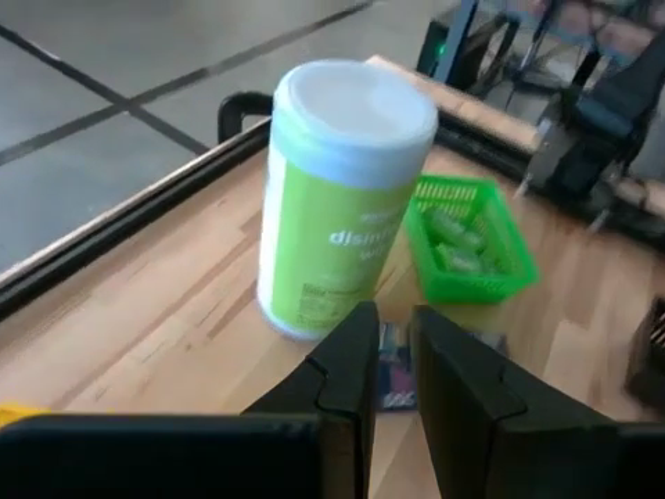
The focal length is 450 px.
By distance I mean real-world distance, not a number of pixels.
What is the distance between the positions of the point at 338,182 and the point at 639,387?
36.4 cm

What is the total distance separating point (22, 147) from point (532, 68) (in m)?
2.655

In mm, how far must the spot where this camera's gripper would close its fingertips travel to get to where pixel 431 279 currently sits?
335

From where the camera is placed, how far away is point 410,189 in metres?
0.295

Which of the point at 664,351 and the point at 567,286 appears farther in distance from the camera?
the point at 567,286

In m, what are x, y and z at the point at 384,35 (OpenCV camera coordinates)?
(0.390, -1.601, 3.346)

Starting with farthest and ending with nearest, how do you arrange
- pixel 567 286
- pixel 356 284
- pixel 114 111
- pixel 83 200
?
pixel 114 111 > pixel 83 200 > pixel 567 286 > pixel 356 284

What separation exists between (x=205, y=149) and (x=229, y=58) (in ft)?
3.078

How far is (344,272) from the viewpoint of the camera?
335 mm

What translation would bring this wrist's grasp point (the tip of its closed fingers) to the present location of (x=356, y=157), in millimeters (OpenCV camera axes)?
(-1, -73, 152)

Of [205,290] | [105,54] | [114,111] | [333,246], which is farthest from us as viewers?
[105,54]

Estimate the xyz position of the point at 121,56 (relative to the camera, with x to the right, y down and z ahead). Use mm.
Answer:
(-1140, -1045, 2473)

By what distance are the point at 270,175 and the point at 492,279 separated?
24.4 cm

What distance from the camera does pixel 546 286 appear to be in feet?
1.683

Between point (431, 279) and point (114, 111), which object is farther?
point (114, 111)

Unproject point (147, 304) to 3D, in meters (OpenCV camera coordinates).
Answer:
(-0.166, 0.049, 0.410)

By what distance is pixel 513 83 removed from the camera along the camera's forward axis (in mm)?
2615

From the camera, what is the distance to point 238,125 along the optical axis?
617 millimetres

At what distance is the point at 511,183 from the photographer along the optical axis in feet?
2.116

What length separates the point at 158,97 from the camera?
225.9 centimetres

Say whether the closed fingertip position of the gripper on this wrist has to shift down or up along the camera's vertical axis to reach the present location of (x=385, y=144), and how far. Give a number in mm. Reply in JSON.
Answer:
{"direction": "up", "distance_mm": 81}

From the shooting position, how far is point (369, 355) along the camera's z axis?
77 millimetres

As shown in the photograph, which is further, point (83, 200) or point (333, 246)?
point (83, 200)

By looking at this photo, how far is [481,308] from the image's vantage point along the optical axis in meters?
0.474

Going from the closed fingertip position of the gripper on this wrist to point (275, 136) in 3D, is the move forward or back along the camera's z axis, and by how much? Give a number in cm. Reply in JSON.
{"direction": "forward", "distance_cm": 18.4}

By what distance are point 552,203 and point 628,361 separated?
0.252 meters

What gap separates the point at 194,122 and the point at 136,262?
187.6cm
